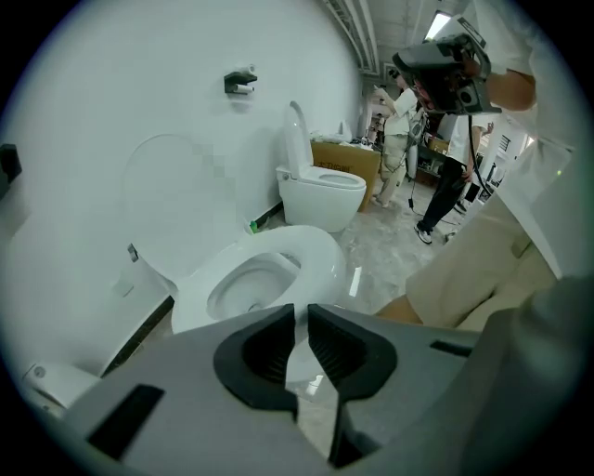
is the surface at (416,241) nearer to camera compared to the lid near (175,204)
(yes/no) no
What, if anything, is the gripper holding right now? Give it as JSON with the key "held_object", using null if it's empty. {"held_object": null}
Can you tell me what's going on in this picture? A fisheye view over a gripper's dark jaws shows white toilets with raised lids along a white wall, with people standing on a shiny grey floor on the right.
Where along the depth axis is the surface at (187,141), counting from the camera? The surface at (187,141) sits about 11.7 inches away.
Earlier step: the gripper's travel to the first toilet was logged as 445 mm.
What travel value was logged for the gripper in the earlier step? 445 mm
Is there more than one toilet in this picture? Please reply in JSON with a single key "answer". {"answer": "yes"}
